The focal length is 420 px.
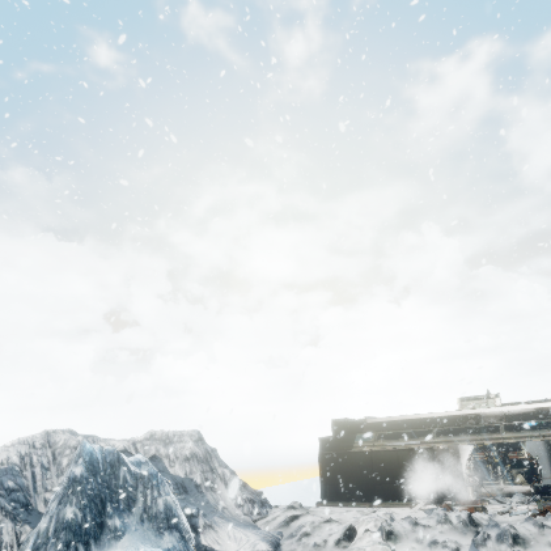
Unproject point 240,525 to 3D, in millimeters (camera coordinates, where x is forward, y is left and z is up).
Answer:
(20668, 1649, -12506)

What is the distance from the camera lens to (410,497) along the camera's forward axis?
22.0 metres

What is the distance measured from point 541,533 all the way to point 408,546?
5041 millimetres

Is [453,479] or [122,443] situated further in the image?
[122,443]

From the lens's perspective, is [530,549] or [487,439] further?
[487,439]

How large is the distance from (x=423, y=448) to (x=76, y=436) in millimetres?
18779

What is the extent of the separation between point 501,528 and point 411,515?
4984mm

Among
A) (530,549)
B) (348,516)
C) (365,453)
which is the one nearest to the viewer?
(530,549)

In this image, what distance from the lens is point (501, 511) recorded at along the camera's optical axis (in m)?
18.0

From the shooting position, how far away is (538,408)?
21906mm

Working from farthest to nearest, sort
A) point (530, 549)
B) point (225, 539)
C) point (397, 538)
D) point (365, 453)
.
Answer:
point (365, 453)
point (225, 539)
point (397, 538)
point (530, 549)

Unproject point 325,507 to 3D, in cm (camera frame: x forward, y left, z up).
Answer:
(2382, -299, -1354)

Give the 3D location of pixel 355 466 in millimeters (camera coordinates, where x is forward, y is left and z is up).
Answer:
(24252, -4825, -11433)

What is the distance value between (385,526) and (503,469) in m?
14.0

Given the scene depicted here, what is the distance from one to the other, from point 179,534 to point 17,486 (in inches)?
303

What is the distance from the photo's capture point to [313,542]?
58.9ft

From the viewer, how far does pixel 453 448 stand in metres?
21.1

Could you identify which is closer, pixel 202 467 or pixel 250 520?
pixel 250 520

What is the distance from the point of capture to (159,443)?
24.5 m

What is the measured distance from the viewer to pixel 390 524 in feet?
58.1

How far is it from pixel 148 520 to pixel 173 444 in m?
6.61

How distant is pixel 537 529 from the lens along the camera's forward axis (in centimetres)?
1536

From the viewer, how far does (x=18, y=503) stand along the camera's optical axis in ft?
60.3
